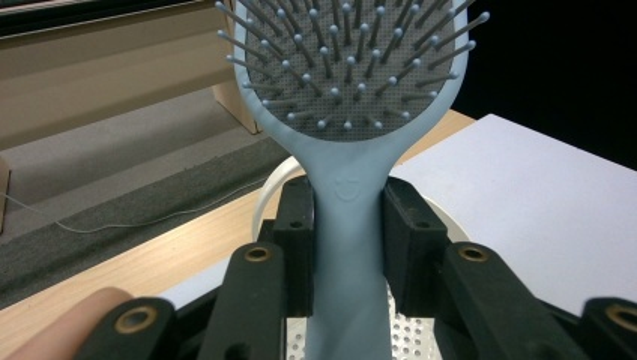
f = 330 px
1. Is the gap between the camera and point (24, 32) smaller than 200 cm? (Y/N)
Y
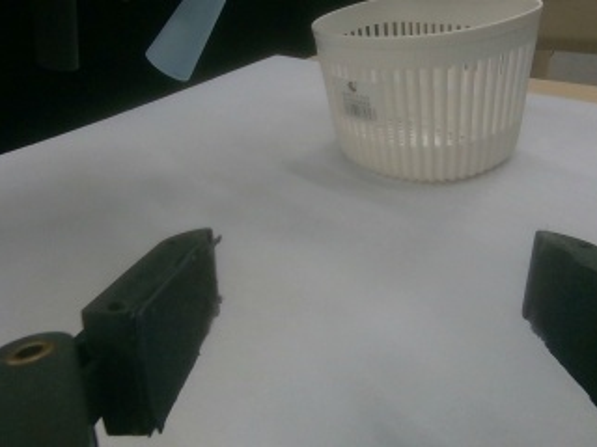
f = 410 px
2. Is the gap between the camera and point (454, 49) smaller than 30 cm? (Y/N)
Y
